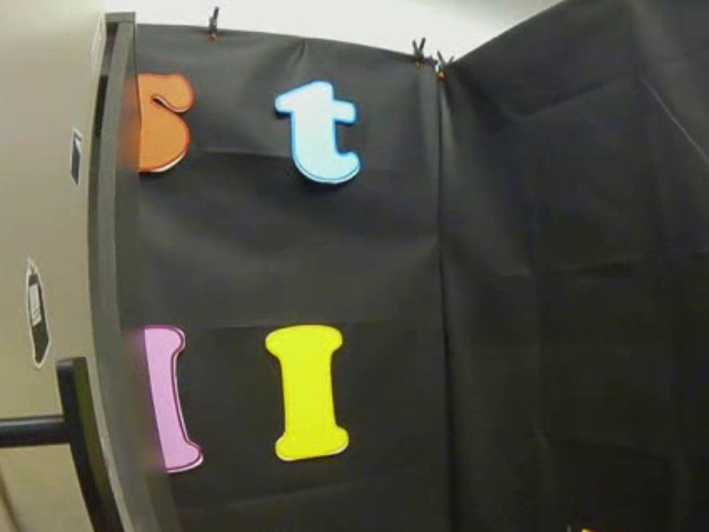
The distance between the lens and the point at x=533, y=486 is 0.792m.
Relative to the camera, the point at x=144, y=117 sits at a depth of 0.841m.
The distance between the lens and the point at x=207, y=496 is 0.794m.
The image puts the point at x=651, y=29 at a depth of 0.586m.
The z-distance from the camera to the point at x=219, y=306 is 0.859m.
